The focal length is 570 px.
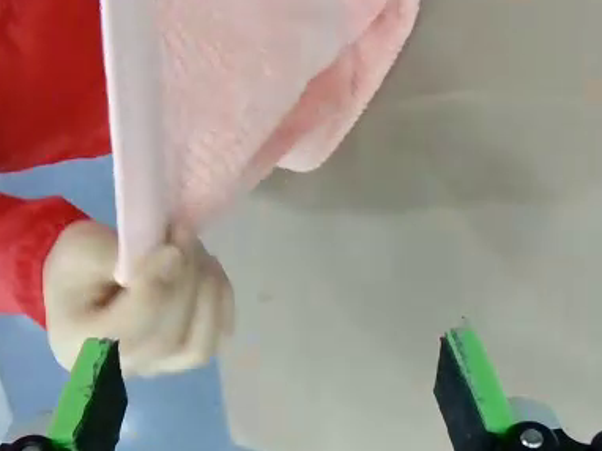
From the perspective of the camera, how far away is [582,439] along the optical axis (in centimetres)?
56.0

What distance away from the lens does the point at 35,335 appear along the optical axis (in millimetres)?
2769

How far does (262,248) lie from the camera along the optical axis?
2.362 feet

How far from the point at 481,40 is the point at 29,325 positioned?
2.88 m

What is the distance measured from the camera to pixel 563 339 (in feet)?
1.81

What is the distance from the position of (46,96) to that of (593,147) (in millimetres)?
574

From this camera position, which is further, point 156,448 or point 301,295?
point 156,448

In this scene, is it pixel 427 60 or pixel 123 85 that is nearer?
pixel 123 85

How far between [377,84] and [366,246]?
0.598 ft

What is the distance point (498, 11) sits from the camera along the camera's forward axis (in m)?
0.50

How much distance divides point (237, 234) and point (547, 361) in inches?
16.15

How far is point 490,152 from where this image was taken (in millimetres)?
545

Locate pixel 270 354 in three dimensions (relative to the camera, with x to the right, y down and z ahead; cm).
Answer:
(-4.1, 17.4, 75.8)

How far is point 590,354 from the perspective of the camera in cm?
53.8

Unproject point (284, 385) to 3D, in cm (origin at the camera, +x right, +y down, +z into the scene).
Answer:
(-2.2, 21.9, 76.1)

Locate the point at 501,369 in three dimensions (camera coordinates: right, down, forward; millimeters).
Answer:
(222, 161, 595)

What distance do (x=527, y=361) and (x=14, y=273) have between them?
506 millimetres

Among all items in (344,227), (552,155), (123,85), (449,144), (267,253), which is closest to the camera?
(123,85)

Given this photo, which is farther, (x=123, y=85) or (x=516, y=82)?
(x=516, y=82)

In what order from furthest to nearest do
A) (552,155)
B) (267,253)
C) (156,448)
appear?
(156,448), (267,253), (552,155)

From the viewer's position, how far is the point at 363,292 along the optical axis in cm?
66.1

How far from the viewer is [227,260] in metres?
0.76

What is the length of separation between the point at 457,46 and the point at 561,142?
5.49 inches
